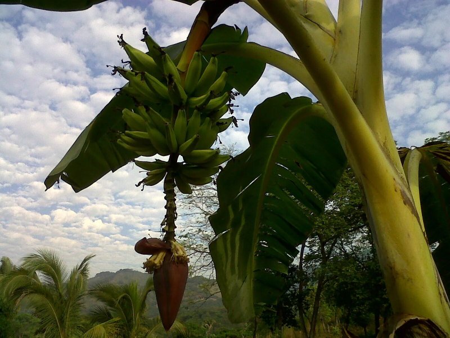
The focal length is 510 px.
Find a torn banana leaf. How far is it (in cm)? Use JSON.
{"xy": [271, 201], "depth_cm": 211.5}
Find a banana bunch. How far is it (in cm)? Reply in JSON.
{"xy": [182, 116], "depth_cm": 145.8}
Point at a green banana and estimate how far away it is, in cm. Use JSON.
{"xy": [138, 86], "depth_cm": 154.0}
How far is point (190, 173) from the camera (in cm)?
144.6
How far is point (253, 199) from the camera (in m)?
2.05
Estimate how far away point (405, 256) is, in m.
1.42
